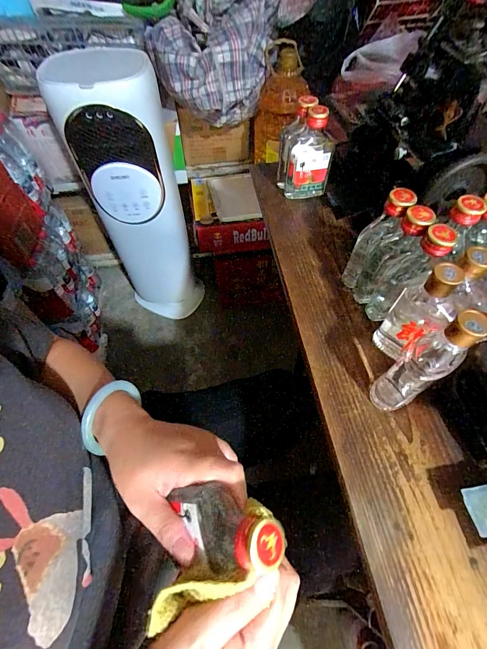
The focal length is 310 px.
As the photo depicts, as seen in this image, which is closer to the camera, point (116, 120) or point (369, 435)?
point (369, 435)

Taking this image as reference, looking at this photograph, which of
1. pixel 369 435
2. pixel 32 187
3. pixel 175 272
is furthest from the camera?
pixel 175 272

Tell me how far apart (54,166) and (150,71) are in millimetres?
524

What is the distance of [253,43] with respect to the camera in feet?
2.57

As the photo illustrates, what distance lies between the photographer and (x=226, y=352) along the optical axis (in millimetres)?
1248

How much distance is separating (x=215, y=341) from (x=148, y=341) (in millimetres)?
286

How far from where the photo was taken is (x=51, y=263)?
0.93 metres

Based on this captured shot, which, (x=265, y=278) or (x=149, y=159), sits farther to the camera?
(x=265, y=278)

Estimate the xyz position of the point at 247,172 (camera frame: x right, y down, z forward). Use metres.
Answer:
(0.015, -0.535, 1.096)

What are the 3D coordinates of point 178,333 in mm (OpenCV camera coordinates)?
(-270, 36, 1292)

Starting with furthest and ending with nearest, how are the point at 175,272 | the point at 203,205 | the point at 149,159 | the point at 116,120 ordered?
the point at 175,272 > the point at 203,205 > the point at 149,159 > the point at 116,120

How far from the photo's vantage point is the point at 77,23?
78.7 centimetres

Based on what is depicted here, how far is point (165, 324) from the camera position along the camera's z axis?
1.31 metres

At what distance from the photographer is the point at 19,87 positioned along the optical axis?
2.824 feet

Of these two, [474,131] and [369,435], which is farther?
[474,131]

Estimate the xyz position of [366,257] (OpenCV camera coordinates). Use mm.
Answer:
(152, -83, 385)

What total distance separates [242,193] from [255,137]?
0.572ft

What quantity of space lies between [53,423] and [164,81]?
911 mm

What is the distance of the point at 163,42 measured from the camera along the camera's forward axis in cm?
75.7

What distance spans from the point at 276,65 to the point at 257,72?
0.09m

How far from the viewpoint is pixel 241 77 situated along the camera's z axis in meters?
0.77

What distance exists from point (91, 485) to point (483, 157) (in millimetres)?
529

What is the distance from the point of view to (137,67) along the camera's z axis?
724 millimetres
